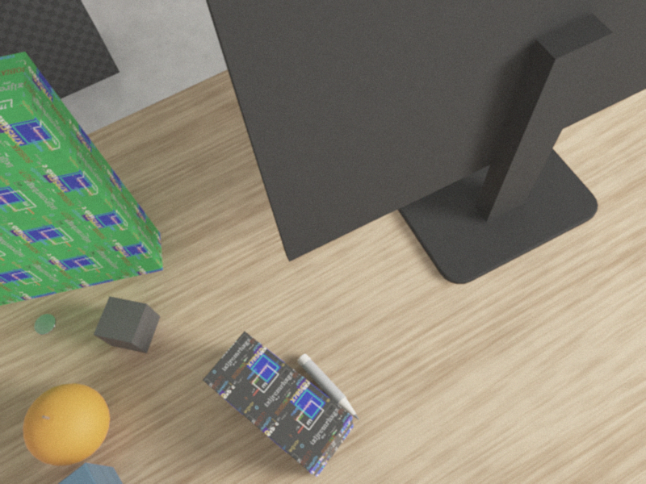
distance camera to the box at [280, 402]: 20.3 in.
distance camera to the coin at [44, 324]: 25.7 in.
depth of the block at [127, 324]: 23.6 in.
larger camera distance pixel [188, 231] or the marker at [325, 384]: Pixel [188, 231].
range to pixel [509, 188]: 23.8 in.
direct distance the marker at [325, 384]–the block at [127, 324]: 9.0 in.
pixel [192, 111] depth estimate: 30.9 in.
